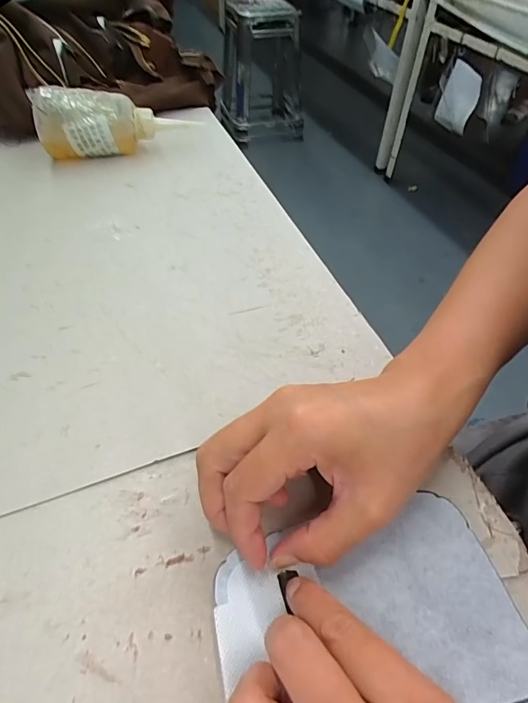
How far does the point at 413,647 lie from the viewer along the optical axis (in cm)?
19.1

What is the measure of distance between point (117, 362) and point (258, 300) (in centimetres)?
11.1

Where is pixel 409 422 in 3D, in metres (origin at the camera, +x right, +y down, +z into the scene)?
(0.066, 0.032, 0.198)

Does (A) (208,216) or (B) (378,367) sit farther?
(A) (208,216)

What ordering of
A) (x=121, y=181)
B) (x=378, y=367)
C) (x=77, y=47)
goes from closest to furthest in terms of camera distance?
(x=378, y=367)
(x=121, y=181)
(x=77, y=47)

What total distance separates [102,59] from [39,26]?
0.076m

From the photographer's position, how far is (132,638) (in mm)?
197

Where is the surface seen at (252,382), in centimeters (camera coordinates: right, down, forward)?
(-0.7, 2.0, 27.9)

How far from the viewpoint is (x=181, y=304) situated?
0.326 meters

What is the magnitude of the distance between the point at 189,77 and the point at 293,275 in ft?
1.191

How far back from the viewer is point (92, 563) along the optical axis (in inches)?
8.48

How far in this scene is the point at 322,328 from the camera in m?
0.313

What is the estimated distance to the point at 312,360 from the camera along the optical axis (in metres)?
0.293

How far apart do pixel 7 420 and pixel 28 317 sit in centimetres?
8.9

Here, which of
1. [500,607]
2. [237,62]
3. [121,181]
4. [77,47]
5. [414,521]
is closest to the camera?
[500,607]

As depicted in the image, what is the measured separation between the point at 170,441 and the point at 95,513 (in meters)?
0.054

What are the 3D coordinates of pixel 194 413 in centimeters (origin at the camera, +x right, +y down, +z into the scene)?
(-4.3, 3.8, 26.7)

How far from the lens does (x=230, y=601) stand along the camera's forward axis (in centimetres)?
20.4

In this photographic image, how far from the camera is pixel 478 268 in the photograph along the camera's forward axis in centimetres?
28.0

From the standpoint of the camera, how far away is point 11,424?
0.262 metres

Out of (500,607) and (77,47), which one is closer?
(500,607)

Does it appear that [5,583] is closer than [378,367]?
Yes

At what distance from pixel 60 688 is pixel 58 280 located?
26.4 cm
